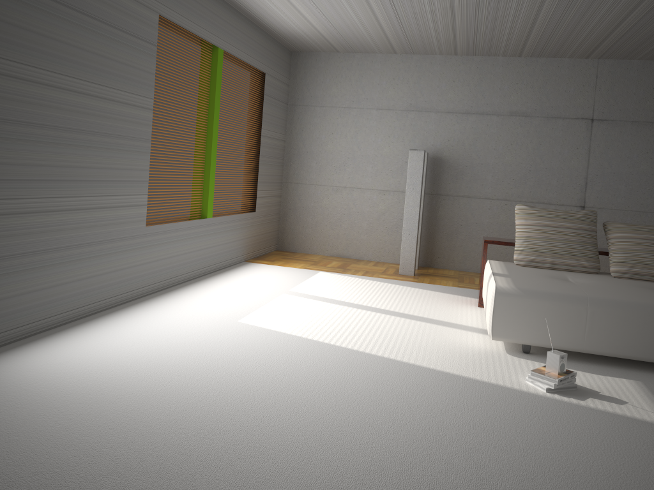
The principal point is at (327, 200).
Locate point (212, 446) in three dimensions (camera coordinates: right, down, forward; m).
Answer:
(-0.52, 1.13, 2.58)

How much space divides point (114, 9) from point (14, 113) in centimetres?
135

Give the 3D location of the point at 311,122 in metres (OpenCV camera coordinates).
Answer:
(-0.24, -1.21, 8.80)

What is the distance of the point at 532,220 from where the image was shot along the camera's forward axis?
568 cm

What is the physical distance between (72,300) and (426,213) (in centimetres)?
538

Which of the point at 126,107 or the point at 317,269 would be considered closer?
the point at 126,107

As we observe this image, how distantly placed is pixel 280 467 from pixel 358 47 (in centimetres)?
673

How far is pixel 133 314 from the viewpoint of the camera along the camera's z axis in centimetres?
464

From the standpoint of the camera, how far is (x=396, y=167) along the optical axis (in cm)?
850

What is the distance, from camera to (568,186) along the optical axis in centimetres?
793

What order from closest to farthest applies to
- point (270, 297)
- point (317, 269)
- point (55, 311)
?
1. point (55, 311)
2. point (270, 297)
3. point (317, 269)

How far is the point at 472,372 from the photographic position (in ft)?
12.6

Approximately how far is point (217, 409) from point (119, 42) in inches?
121

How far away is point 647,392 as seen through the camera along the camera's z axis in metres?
3.74

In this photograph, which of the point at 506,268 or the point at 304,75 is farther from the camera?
the point at 304,75

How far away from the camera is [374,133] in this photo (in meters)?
8.57

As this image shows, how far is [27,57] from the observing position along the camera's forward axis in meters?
3.65

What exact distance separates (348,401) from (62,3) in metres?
3.26

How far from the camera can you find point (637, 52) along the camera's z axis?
23.9ft

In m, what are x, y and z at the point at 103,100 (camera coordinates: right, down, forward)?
(-1.76, -0.78, 4.45)

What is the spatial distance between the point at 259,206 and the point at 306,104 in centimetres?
187

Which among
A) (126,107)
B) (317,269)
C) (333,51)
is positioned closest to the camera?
(126,107)

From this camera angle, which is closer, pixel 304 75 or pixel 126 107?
pixel 126 107
